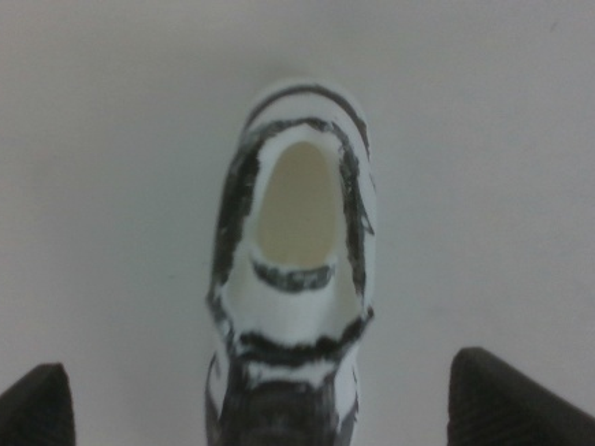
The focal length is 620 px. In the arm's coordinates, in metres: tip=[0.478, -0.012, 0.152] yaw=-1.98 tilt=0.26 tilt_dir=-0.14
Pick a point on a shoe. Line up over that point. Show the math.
Shoe: pixel (289, 294)
Spot straight below the gripper: (274, 328)
Offset right in the picture ≈ 0.005 m
Offset up in the picture ≈ 0.010 m
Picture right, in the arm's axes = (cos(yaw), sin(yaw)) = (cos(-1.98), sin(-1.98)) = (-0.398, -0.917)
Picture up, in the arm's axes = (-sin(yaw), cos(yaw)) = (0.917, -0.398)
Move = offset right × picture right + offset up × picture up = 0.005 × (-0.398, -0.917) + 0.010 × (0.917, -0.398) = (0.007, -0.009) m
Goal = tip + move = (0.478, -0.012) + (0.007, -0.009) = (0.485, -0.021) m
Length of the move = √(0.007² + (-0.009)²) = 0.011 m
Lined up to begin with (within 0.02 m)? 0.011 < 0.02, so yes
